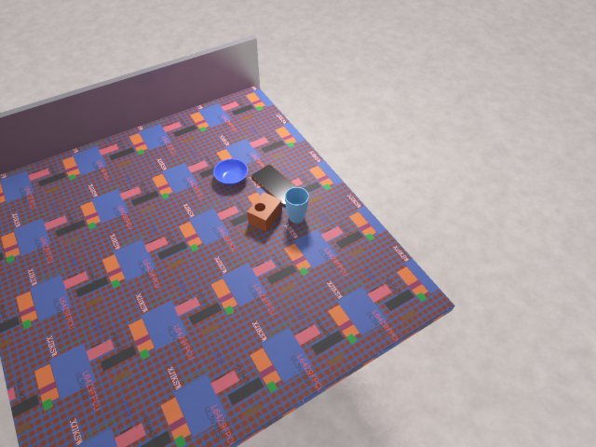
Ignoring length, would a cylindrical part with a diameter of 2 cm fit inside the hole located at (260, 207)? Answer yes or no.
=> Yes
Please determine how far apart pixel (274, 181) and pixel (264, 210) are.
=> 14 cm
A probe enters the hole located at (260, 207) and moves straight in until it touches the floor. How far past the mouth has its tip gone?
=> 2 cm
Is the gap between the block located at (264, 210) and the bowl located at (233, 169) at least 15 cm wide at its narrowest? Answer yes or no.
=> No
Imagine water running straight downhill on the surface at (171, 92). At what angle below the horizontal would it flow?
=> 90°
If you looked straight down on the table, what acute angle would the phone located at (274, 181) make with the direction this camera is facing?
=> 43°
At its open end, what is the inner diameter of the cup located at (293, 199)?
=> 5 cm
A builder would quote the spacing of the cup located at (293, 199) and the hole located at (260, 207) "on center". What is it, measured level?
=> 9 cm
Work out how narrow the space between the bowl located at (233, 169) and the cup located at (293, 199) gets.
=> 15 cm
